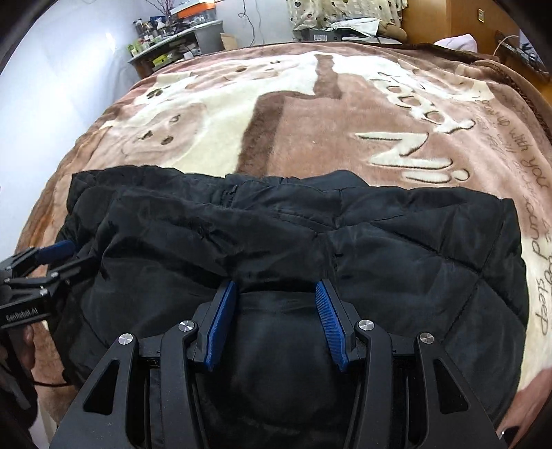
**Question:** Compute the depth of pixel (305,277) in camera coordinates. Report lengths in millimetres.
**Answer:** 119 millimetres or so.

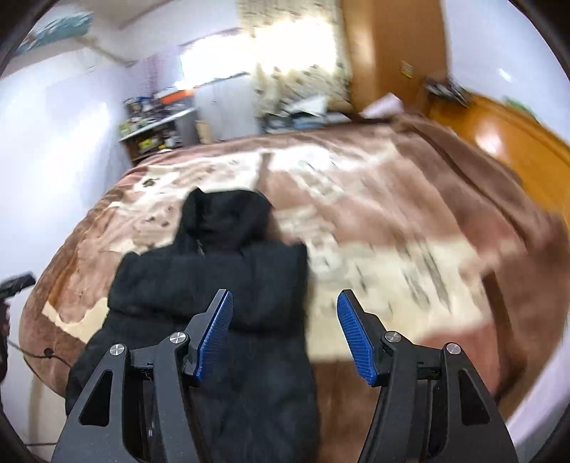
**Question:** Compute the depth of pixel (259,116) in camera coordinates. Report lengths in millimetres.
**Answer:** 1763 millimetres or so.

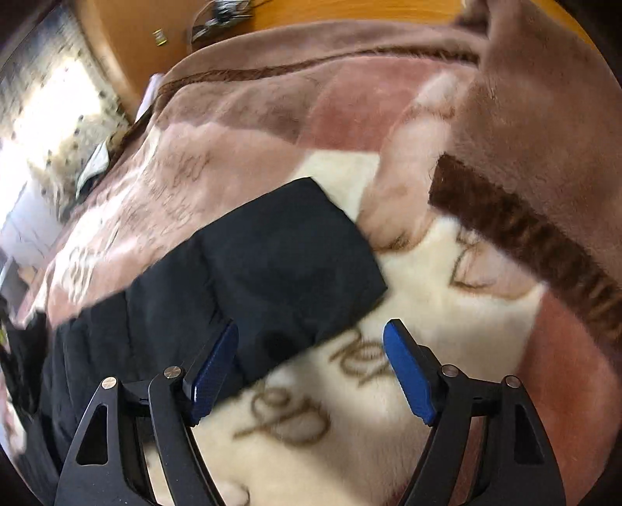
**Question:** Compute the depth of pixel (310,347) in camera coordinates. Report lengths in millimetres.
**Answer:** 153 millimetres or so.

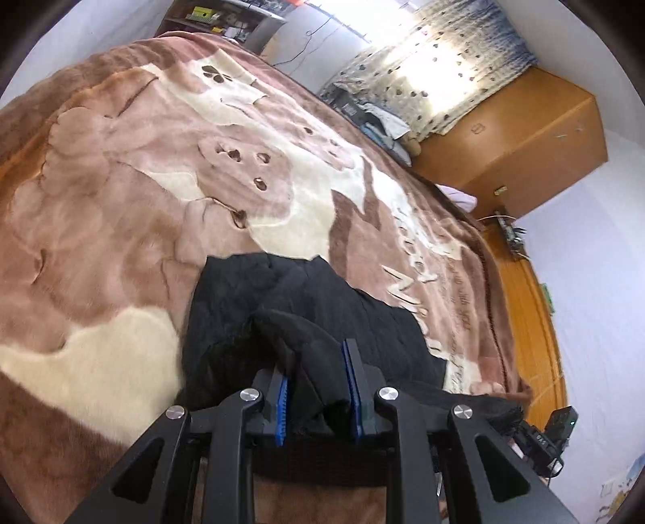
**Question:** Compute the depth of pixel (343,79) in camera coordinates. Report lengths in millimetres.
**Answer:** 1316 millimetres or so.

